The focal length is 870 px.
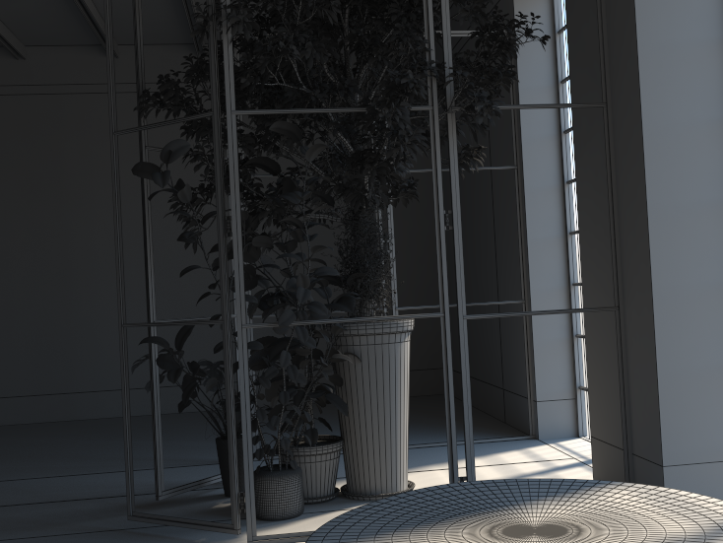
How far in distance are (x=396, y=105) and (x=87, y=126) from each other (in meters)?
6.65

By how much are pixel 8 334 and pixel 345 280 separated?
6.02 m

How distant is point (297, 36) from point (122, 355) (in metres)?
2.04

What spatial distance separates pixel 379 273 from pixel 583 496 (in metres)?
2.31

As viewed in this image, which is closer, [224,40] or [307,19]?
[224,40]

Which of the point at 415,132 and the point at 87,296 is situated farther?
the point at 87,296

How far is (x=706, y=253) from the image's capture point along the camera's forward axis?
175 inches

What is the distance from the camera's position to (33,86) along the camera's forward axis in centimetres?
1018

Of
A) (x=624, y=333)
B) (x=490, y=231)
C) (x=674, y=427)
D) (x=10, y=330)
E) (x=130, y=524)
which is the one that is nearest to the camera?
(x=674, y=427)

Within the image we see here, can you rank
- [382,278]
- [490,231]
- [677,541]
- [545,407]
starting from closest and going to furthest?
[677,541], [382,278], [545,407], [490,231]

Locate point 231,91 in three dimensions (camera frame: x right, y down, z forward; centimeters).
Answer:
(-68, -94, 460)

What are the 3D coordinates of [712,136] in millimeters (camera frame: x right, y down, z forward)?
(1823, -700, 4480)

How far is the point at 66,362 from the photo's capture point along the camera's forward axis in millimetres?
10120

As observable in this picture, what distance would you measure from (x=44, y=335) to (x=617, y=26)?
7.66 m

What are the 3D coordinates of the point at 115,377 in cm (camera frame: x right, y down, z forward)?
(-283, 123, 1017)

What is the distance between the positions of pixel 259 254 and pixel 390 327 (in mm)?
962

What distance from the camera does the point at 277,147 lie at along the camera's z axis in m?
5.82

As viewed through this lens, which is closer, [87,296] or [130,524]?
[130,524]

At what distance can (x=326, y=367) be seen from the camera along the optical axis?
5.08 m

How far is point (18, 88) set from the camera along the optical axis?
10.2m

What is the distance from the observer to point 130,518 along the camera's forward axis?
4.98m

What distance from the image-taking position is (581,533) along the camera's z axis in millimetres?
3103

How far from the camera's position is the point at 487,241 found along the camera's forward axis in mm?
8431
